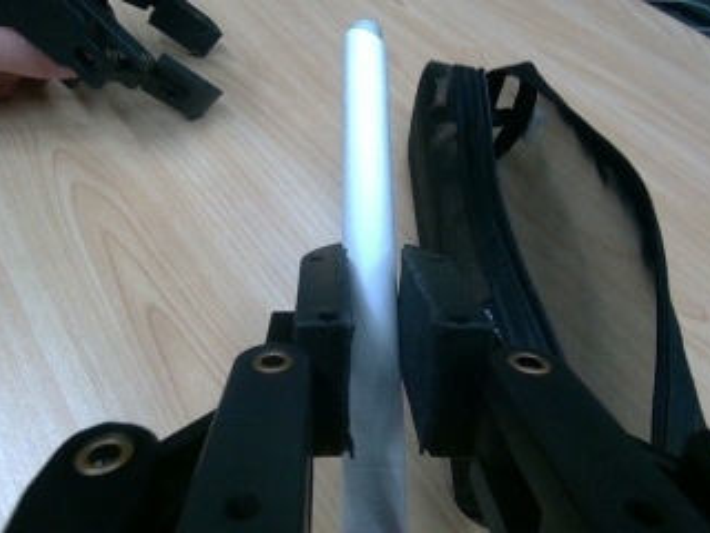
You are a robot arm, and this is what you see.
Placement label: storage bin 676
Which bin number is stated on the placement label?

The placement label states bin number 676.

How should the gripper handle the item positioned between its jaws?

It should close its jaws evenly and gently around the item so that it does not slip or roll.

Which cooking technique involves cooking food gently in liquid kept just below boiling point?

Simmering.

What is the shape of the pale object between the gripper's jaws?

A long, slender cylinder.

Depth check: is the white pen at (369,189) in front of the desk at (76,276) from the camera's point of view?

yes

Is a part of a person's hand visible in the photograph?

Yes, part of a hand is visible in the upper left corner.

